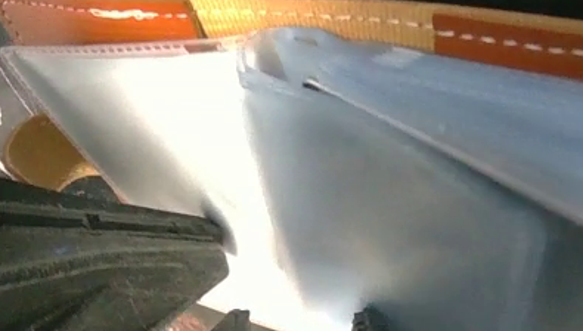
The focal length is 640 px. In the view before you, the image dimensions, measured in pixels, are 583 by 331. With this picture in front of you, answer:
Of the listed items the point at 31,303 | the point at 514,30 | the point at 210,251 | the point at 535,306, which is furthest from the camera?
the point at 210,251

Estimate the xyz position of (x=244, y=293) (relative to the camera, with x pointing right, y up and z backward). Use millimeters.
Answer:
(-13, -35, -174)

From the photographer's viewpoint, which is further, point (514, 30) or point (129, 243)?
point (129, 243)

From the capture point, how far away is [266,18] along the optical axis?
106 millimetres

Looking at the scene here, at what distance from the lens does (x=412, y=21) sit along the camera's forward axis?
0.09 meters

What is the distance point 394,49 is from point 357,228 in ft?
0.13

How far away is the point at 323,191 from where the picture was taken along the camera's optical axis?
0.404 ft

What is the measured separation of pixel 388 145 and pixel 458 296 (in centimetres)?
3.3

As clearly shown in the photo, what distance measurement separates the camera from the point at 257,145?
126 millimetres

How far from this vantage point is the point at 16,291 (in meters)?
0.12

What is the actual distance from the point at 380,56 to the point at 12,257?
73 mm

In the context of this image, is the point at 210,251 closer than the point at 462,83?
No

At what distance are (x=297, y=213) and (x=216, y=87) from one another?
0.102 feet

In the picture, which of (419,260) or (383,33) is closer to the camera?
(383,33)

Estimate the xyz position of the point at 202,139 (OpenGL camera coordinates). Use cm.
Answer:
(-1.8, 0.5, -13.5)

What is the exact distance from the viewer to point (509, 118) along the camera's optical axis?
0.09m

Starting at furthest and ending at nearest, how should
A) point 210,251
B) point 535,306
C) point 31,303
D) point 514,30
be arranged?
point 210,251
point 31,303
point 535,306
point 514,30

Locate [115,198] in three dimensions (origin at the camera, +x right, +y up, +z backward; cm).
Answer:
(-5.3, -1.0, -19.5)

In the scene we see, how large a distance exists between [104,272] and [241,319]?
0.104 feet

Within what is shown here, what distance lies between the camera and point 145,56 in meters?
0.12

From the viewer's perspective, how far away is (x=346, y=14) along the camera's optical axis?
9.8cm

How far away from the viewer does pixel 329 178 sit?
119 mm
